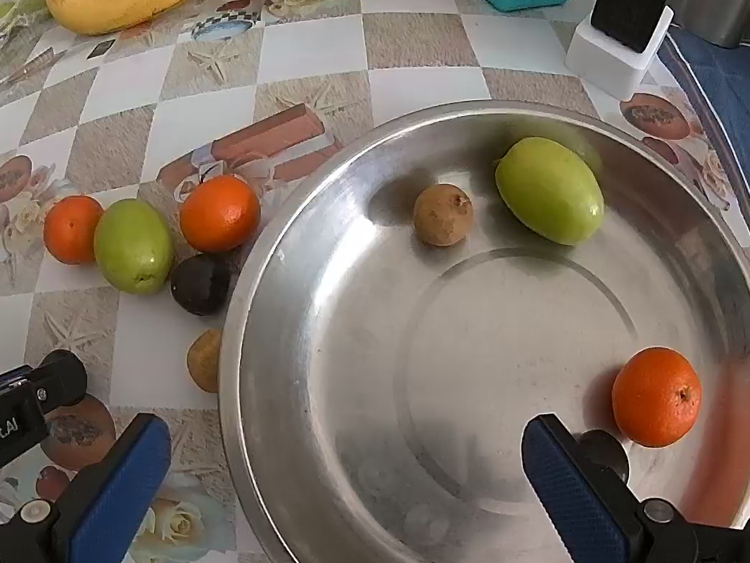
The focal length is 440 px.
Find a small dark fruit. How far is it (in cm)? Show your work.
Position in the image: (199, 282)
Endpoints: (201, 254), (201, 315)
Apparent span = 315 − 254 = 61 px
True span ≈ 2.6 cm
Distance from the camera = focal length × true span / apparent span = 440 × 2.6 / 61 = 18.8 cm
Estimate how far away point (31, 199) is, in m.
0.236
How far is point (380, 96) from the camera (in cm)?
22.3
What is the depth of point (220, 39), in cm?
25.8
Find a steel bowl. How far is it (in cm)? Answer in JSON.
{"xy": [387, 370], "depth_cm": 17.5}
